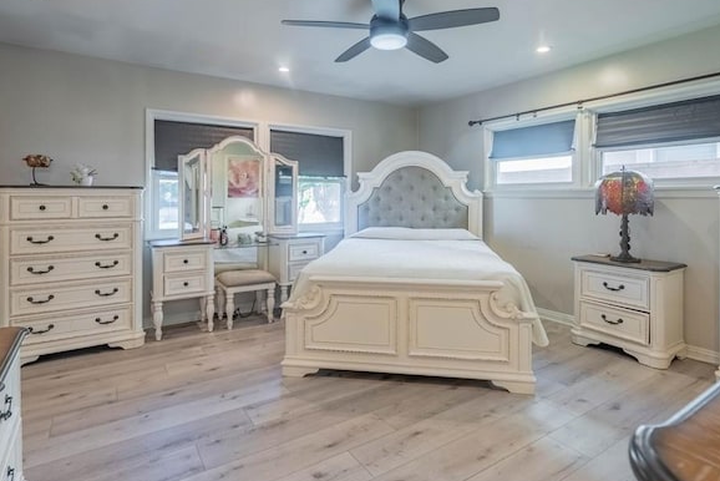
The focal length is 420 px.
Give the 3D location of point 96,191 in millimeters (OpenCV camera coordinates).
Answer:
(-2080, -387, 3342)

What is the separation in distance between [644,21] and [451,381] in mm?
2947

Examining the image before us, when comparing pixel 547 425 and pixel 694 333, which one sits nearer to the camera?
pixel 547 425

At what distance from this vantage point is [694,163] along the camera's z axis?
329 cm

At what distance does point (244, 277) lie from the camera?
13.7ft

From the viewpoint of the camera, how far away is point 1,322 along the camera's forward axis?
10.1 feet

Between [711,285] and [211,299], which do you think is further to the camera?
[211,299]

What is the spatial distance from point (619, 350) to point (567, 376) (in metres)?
0.82

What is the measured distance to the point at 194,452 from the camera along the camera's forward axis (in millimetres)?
2032

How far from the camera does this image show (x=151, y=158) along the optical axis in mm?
4110

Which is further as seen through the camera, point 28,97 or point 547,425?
point 28,97

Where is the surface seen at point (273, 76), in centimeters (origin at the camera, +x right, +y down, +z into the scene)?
(-90, -170, 437)

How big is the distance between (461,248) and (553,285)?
129 cm

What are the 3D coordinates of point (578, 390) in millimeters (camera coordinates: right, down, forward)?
(1431, 982, 2674)

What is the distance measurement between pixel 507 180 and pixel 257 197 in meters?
2.84

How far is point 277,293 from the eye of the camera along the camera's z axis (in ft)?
15.8

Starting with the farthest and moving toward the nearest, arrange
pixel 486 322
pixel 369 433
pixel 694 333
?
pixel 694 333, pixel 486 322, pixel 369 433

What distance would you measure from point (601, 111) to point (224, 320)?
4194 mm

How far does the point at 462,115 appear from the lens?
5126 millimetres

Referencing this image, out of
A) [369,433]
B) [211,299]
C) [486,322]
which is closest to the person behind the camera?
[369,433]

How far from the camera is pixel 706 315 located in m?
3.14

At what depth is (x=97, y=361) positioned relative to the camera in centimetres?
325

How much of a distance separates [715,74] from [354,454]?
365cm
